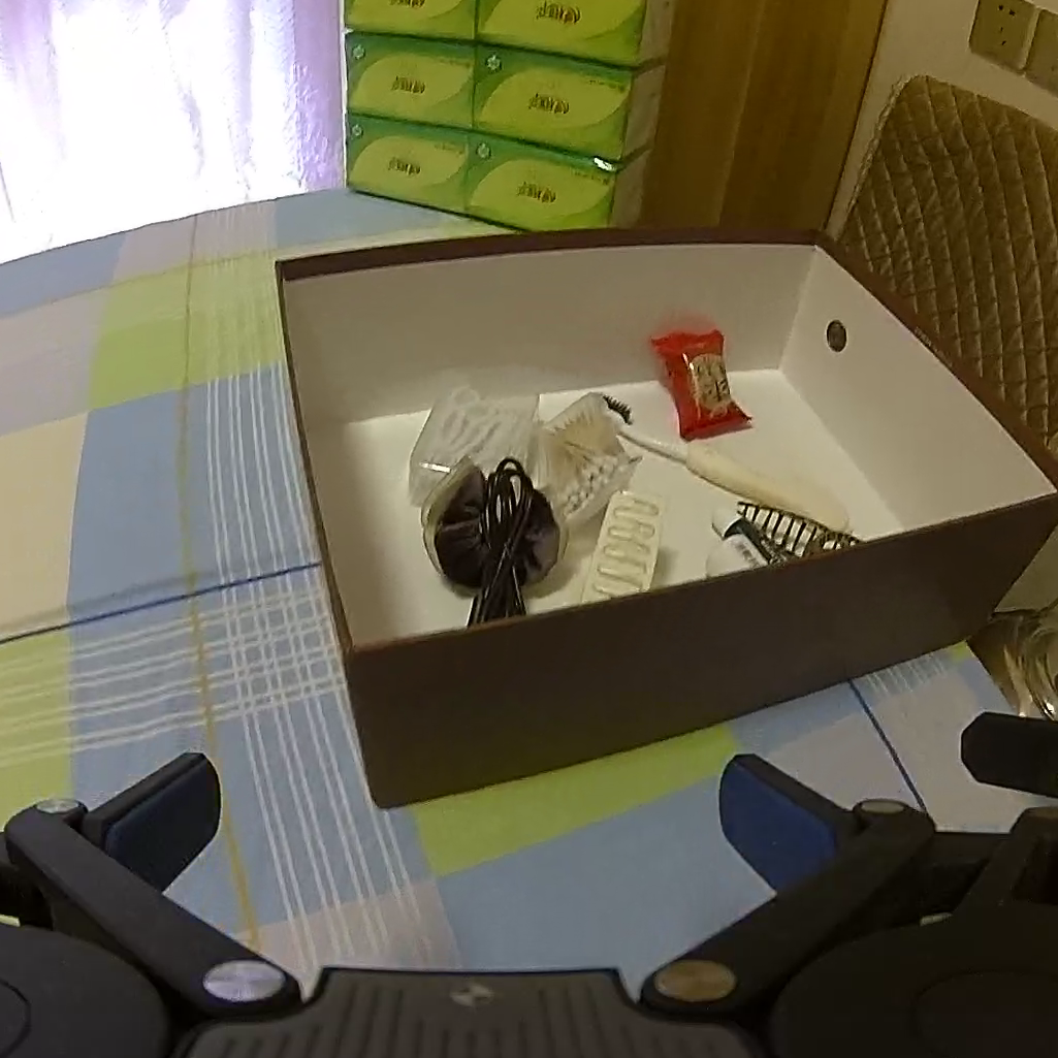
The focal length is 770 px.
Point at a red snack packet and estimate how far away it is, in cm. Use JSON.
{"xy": [700, 383], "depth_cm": 43.5}
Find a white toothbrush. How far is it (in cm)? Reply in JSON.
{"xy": [736, 474], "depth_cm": 41.3}
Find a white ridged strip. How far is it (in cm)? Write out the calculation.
Pixel: (633, 546)
Opposite edges: (595, 544), (657, 558)
Size in pixels = sqrt((657 - 595)^2 + (558 - 544)^2) = 64 px
Physical size: about 2.8 cm
Distance from the camera = focal length * physical size / size in pixels = 770 * 2.8 / 64 = 33.7 cm
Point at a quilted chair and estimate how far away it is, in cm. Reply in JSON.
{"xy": [994, 257], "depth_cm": 59.8}
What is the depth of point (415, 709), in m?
0.240
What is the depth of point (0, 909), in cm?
7.9
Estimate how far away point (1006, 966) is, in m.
0.053
